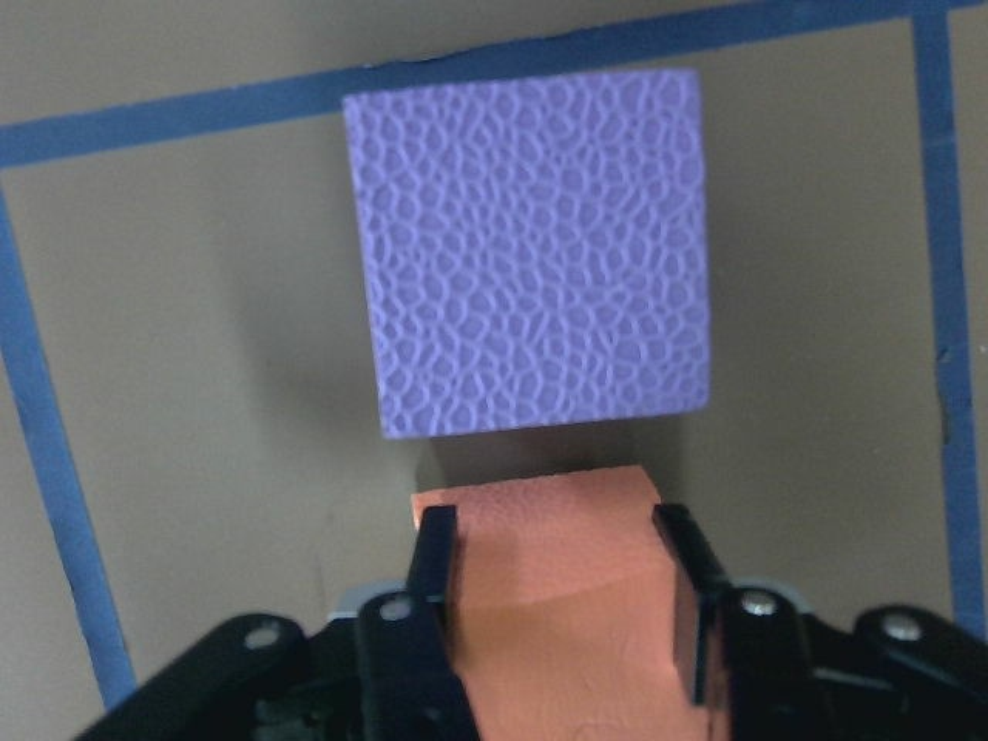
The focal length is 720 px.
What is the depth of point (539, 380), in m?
0.126
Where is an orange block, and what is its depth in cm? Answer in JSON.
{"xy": [548, 604], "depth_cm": 13.2}
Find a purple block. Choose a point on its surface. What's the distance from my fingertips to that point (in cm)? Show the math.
Where the fingertips would meet: pixel (558, 543), depth ≈ 15.9 cm
Purple block: pixel (533, 249), depth ≈ 12.3 cm
Ahead = object depth − fingertip depth = 12.3 − 15.9 = -3.6 cm
Right of the fingertips ≈ -0.7 cm
Down from the fingertips ≈ -5.9 cm
Straight-line distance = √(ahead² + right² + down²) = √((-3.6)² + (-0.7)² + (-5.9)²) = 6.9 cm
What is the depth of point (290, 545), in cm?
19.5
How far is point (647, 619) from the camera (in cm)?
13.4
